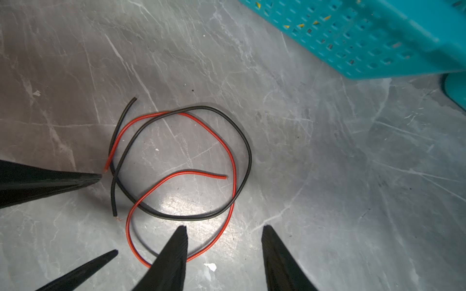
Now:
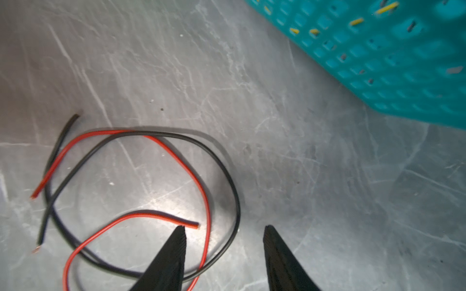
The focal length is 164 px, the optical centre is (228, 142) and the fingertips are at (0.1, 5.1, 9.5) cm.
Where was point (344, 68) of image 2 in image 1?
[322, 48]
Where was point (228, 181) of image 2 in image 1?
[245, 140]
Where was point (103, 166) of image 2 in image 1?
[150, 136]
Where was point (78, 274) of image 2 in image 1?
[134, 223]
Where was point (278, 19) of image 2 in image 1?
[274, 19]
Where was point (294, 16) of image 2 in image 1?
[285, 15]
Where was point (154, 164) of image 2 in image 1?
[189, 132]
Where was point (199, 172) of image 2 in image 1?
[223, 136]
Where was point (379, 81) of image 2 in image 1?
[345, 52]
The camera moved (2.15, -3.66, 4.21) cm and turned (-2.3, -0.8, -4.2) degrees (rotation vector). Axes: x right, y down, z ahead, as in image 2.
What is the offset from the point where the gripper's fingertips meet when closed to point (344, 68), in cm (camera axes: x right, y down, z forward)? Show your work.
Match in image 1: (322, 48)
Lens distortion: small, but non-square pixels can throw off triangulation
Depth ~ 10.3 cm
Right of the camera ~ 7.3 cm
Down from the camera ~ -4.3 cm
From the fingertips = (right, down, depth) - fingertips = (7.3, -4.3, 10.3) - (0.1, 5.1, 9.5) = (7.2, -9.4, 0.8) cm
If I closed now, would that point be between the fingertips? no
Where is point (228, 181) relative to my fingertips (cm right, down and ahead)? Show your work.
Match in image 1: (245, 140)
Lens distortion: small
With the camera's turn undone = (245, 140) rotated by (2.3, 0.8, 4.2) degrees = (248, 135)
Disparity in y = 135 - 181 = -46 px
Pixels from centre = 135 - 142 = -7 px
Depth = (focal length * move down - pixels from centre * move ahead) / disparity = (164 * (-3.66) - (-7) * 4.21) / (-46) = (-600.24 - (-29.47)) / (-46) = -570.77 / (-46) = 12.4 cm
Right of the camera = (x - centre x) * depth / focal length = (228 - 228) * 12.4 / 164 = 0.0 cm
Down from the camera = (y - centre y) * depth / focal length = (181 - 142) * 12.4 / 164 = 2.9 cm
From the fingertips = (right, down, depth) - fingertips = (0.0, 2.9, 12.4) - (0.1, 5.1, 9.5) = (-0.1, -2.2, 2.9) cm
If I closed now, would that point be between the fingertips? no
